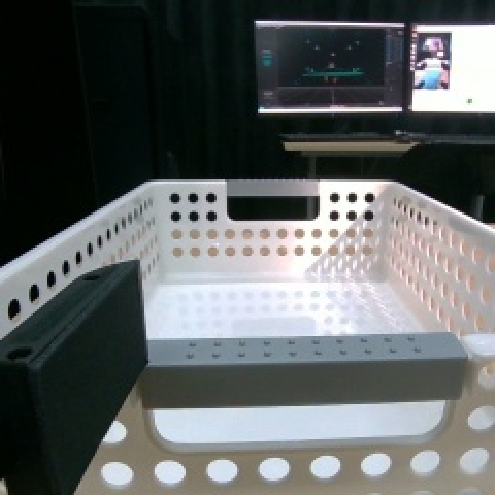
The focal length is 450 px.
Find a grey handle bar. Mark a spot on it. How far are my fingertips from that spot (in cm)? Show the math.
Where the fingertips would meet: at (325, 277), depth ≈ 11.4 cm
Grey handle bar: at (304, 366), depth ≈ 11.3 cm
Ahead = object depth - fingertip depth = 11.3 - 11.4 = -0.1 cm
Right of the fingertips ≈ -0.5 cm
Down from the fingertips ≈ 2.2 cm
Total distance = √(ahead² + right² + down²) = √((-0.1)² + (-0.5)² + 2.2²) = 2.3 cm
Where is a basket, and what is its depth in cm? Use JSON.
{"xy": [283, 300], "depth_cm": 35.4}
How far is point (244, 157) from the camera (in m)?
2.215
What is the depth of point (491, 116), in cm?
200.7
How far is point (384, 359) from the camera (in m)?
0.114
